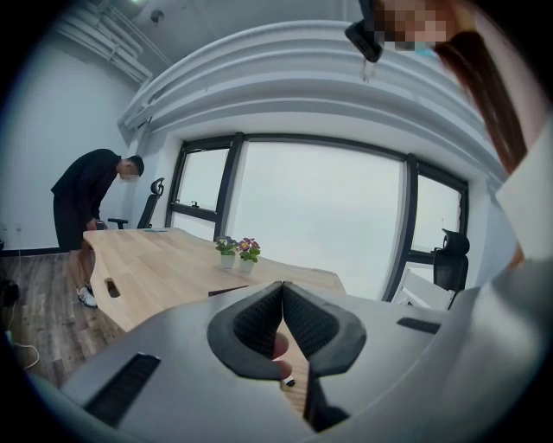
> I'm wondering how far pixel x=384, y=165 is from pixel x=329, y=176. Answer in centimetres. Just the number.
51.8
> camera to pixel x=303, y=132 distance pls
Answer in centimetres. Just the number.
101.8
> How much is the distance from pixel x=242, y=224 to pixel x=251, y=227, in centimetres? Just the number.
10.0
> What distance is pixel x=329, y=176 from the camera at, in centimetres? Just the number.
103.9
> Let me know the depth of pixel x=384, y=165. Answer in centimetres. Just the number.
91.8
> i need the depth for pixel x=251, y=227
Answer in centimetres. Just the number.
122.5
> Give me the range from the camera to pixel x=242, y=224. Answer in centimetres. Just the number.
124.7
